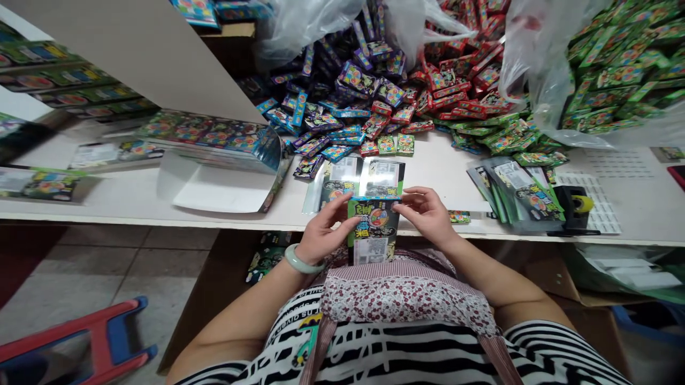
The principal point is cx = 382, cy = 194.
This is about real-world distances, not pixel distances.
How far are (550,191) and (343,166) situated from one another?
495 mm

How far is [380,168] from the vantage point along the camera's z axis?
0.428 metres

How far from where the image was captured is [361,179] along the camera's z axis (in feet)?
1.354

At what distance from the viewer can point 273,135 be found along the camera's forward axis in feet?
1.132

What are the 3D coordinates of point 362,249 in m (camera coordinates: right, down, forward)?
(-0.035, 0.131, 0.307)

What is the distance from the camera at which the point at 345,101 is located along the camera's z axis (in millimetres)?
442

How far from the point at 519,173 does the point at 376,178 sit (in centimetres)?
34.2

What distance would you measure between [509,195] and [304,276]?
460 millimetres

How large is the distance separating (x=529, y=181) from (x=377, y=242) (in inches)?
15.79

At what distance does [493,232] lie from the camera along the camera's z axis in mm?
389

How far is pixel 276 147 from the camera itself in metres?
0.355

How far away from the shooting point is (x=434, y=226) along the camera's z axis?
254mm

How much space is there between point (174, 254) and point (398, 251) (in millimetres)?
1330

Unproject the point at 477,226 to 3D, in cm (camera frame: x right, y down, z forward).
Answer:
(21.9, 9.8, 39.8)

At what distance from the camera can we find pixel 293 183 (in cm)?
40.3

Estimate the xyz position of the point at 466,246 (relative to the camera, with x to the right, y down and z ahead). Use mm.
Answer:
(130, 106, 267)

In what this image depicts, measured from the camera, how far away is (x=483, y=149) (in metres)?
0.469
